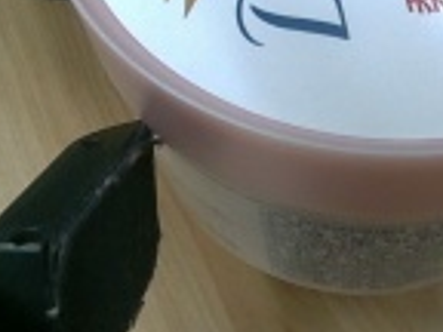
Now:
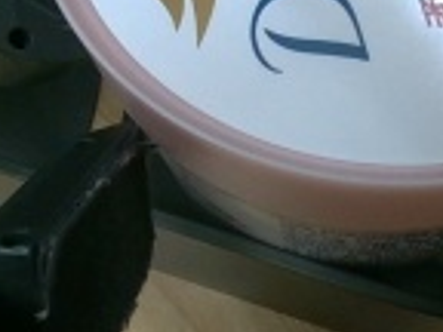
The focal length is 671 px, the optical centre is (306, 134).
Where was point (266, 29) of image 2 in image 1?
moved
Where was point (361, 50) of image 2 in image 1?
moved
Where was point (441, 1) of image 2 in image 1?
moved
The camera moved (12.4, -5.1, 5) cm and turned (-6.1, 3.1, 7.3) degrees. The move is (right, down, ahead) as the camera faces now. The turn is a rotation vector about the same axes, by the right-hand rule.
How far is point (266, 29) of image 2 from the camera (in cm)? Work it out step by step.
Match in image 1: it moved, so can't triangulate
Depth by eye ≈ 7.0 cm
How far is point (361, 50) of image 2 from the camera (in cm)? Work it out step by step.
Match in image 1: it moved, so can't triangulate
Depth by eye ≈ 6.9 cm
